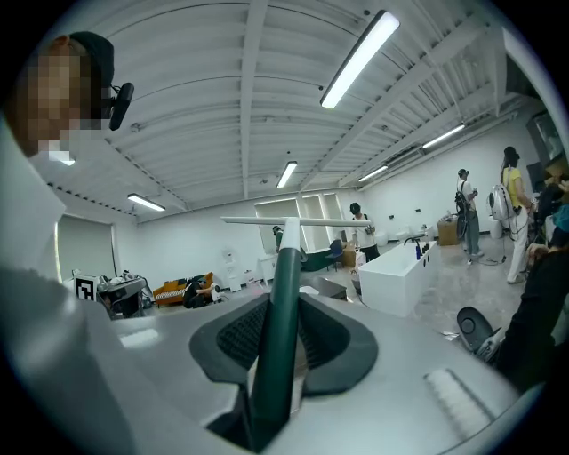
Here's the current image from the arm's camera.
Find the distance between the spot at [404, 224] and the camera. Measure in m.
3.961 meters or so.

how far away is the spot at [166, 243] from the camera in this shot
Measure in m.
The camera is 3.325 meters from the spot at [166, 243].

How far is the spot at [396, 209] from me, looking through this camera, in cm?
Depth: 410.4 centimeters.

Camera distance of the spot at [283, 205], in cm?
Approximately 468.2 centimeters.

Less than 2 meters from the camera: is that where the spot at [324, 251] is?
No.

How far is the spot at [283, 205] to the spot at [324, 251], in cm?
209.3 centimeters or so.

